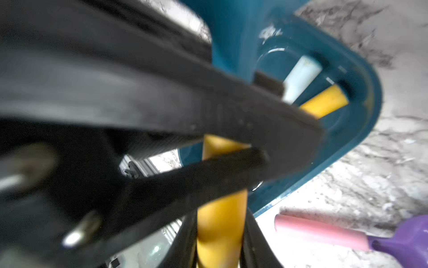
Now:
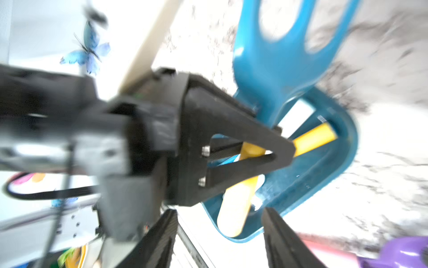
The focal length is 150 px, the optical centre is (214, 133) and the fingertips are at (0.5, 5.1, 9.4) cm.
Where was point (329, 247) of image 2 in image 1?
[333, 225]
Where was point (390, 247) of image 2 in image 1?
[407, 226]
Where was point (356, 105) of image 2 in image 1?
[377, 56]
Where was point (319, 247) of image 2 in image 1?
[324, 226]
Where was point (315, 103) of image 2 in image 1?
[322, 60]
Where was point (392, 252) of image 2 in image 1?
[409, 231]
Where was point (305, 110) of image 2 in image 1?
[312, 69]
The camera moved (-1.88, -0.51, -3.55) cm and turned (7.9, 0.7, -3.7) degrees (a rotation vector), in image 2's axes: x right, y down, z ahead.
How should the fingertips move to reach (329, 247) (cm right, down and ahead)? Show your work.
Match in image 1: (333, 225)
Lens distortion: small, but non-square pixels can throw off triangulation
Depth ≈ 20.5 cm
Right of the camera ≈ 15.7 cm
Down from the camera ≈ 14.6 cm
Offset = (right, down, depth) - fingertips = (15.7, 14.6, 20.5) - (0.5, 5.1, 9.4) = (15.2, 9.5, 11.1) cm
Between the fingers? no
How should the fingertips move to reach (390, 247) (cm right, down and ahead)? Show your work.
Match in image 1: (407, 226)
Lens distortion: small
Without the rotation = (407, 226) rotated by (-7.9, -0.7, 3.7) degrees = (415, 270)
Disparity in x = 415 - 390 = 25 px
Pixels from centre = 415 - 214 = 201 px
Depth = (focal length · move right - pixels from centre · move ahead) / disparity = (150 · (-1.88) - 201 · (-3.55)) / 25 = (-282 - (-713.55)) / 25 = 431.55 / 25 = 17.3 cm
Right of the camera ≈ 20.3 cm
Down from the camera ≈ 12.4 cm
Offset = (right, down, depth) - fingertips = (20.3, 12.4, 17.3) - (0.5, 5.1, 9.4) = (19.8, 7.3, 7.9) cm
Between the fingers? no
